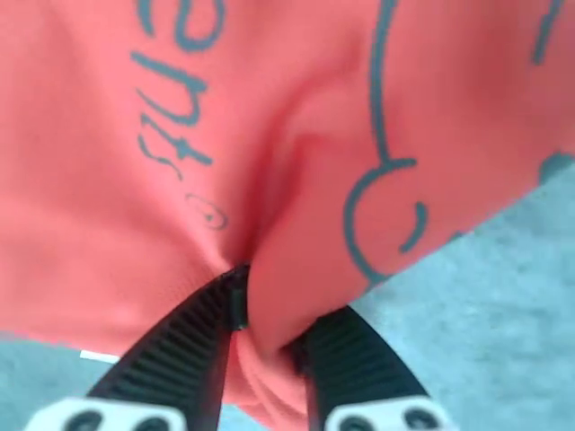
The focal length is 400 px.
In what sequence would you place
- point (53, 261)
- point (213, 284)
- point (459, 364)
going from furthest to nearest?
1. point (459, 364)
2. point (53, 261)
3. point (213, 284)

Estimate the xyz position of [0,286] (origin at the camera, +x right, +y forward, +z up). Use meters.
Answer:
(-0.104, 0.142, -0.025)

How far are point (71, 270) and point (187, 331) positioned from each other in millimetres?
68

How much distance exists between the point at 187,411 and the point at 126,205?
0.247 feet

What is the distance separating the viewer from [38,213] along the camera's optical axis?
0.132 meters

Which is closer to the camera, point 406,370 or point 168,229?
point 406,370

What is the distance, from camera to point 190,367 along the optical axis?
3.53 inches

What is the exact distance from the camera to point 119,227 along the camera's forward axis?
0.135m

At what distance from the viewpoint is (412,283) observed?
5.36 inches

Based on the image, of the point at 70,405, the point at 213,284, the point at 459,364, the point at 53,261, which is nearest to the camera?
the point at 70,405

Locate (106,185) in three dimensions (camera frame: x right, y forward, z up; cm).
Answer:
(-6.1, 13.0, 1.0)

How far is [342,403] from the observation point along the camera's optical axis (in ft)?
0.268

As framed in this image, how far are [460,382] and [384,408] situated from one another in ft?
0.373

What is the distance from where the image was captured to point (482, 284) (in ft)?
0.446

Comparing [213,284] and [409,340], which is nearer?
[213,284]

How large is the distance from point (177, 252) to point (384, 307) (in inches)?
2.93

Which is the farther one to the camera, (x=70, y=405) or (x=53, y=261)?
(x=53, y=261)

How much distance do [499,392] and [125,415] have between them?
162 mm

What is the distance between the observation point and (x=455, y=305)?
0.142 m

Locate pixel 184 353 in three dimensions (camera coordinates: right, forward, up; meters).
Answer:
(-0.025, 0.093, -0.031)

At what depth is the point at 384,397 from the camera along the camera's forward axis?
0.269ft

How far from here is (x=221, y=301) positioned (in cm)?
11.2
